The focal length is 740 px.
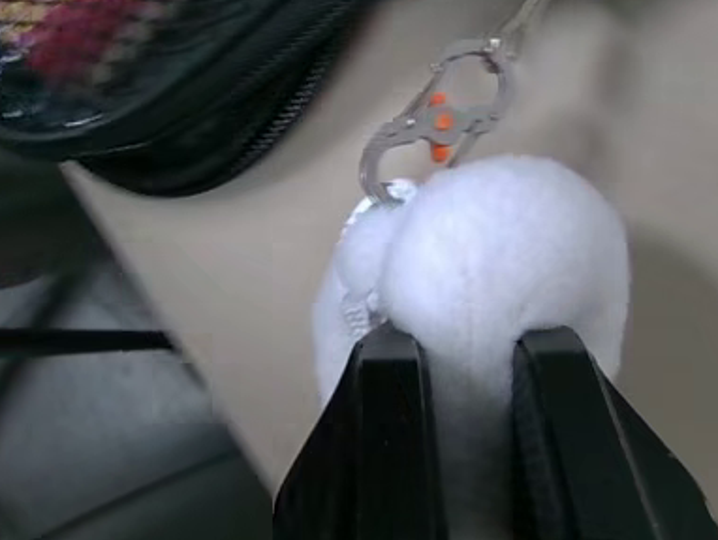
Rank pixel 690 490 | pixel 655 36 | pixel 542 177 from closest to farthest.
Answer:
pixel 690 490 → pixel 542 177 → pixel 655 36

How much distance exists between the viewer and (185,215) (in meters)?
0.166

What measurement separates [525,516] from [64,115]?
0.114m

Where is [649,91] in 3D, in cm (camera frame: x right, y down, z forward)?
(5.2, -3.2, 13.1)

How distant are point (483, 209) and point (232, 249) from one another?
0.288ft

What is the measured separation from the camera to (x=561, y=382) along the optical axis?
0.072m

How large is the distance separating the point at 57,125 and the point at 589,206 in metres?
0.102

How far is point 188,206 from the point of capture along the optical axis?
0.545 feet

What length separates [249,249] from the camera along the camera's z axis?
0.163 metres

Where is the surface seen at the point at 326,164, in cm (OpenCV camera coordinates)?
(-0.7, -2.2, 15.8)

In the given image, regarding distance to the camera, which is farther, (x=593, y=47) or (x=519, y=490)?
(x=593, y=47)

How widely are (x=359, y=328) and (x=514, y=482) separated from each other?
1.04 inches

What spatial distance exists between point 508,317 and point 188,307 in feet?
0.322

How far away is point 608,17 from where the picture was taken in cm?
13.1

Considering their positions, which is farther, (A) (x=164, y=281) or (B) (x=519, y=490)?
(A) (x=164, y=281)

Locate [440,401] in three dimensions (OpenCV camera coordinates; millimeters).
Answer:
(9, 15, 82)

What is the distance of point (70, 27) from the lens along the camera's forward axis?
142 mm

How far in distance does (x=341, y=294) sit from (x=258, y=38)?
0.062 metres

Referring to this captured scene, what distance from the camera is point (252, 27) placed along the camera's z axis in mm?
136

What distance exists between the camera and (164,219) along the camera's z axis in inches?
6.58

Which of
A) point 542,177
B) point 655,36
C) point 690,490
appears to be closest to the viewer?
point 690,490

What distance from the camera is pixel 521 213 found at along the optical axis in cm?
8.8

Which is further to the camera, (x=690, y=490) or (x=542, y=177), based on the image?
(x=542, y=177)
